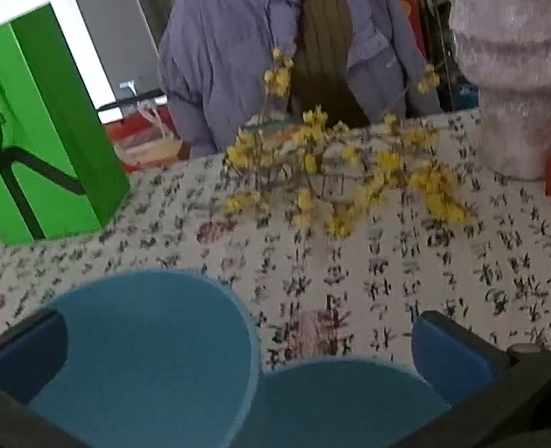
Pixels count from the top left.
**Which is the far one, point <298, 333> or point <151, 58>?**
point <151, 58>

**Compute the norm of the vector from point <96, 16> to point <59, 203>. (in inches)**
106.9

**Report the point-to-point distance between point <285, 16> and point <151, 58>. (in inches)**
105.5

**Depth reading at point <129, 7>? (in inches)**
131.6

**Find out if point <522, 53> is farther than 11in from the camera
(Y/N)**
Y

**Depth to point <59, 203>, please. (in inches)**
25.3

**Estimate how far point <298, 333> lies from point <522, 53> in the physical scene. (in inches)**
12.1

**How do point <285, 16> and point <96, 16> compare, which is closer to the camera?**
point <285, 16>

